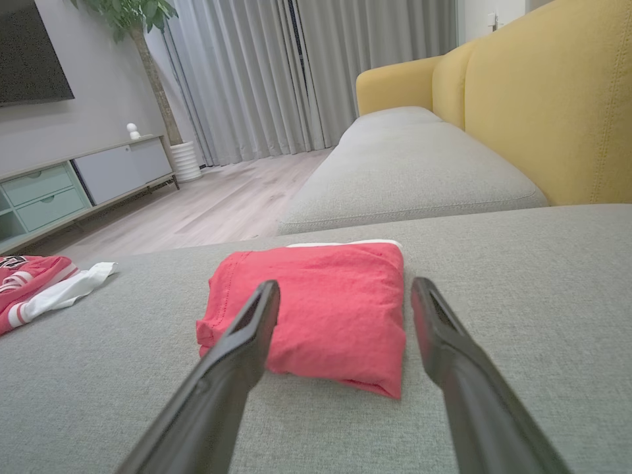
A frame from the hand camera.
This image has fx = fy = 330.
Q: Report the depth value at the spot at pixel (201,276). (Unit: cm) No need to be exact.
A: 40
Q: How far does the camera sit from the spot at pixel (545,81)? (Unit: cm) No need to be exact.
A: 63
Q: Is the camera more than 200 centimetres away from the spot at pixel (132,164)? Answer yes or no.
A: yes
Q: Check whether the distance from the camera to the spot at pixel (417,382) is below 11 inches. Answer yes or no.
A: yes
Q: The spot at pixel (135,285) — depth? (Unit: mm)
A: 427
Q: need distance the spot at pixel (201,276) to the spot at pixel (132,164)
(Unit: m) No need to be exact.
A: 2.68
